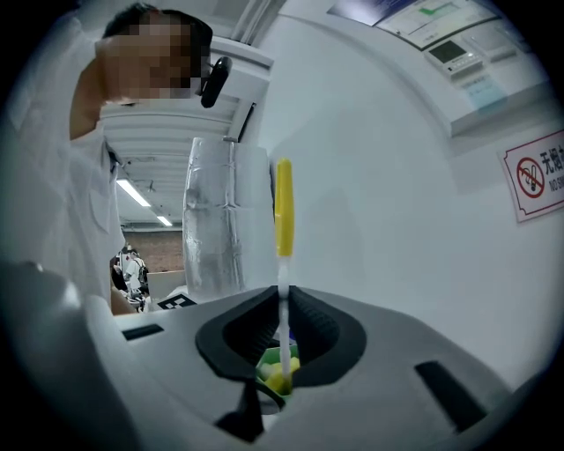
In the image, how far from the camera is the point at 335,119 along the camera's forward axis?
1.100 feet

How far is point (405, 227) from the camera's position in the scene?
20.9cm

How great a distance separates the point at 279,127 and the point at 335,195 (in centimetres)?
52.1

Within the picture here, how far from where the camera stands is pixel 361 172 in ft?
0.941

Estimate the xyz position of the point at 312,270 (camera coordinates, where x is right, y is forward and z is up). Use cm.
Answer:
(9.4, 42.1, -16.2)

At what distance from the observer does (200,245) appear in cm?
41.6

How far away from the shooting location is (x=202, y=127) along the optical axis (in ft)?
4.263

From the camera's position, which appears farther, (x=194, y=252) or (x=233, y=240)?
(x=233, y=240)

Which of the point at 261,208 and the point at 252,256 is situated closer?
the point at 252,256

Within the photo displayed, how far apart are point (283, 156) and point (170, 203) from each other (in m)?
3.868

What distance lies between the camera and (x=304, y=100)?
0.444m

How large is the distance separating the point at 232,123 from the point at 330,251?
1674mm

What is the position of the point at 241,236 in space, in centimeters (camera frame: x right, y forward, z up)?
(-16.4, 49.4, -5.5)

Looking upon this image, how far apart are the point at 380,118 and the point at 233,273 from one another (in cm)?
64.0

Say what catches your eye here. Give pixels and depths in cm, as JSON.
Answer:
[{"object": "brush", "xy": [284, 219], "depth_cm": 11.4}]

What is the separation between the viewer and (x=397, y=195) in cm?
22.3

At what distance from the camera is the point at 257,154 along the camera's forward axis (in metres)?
0.618

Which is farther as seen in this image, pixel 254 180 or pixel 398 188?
pixel 254 180
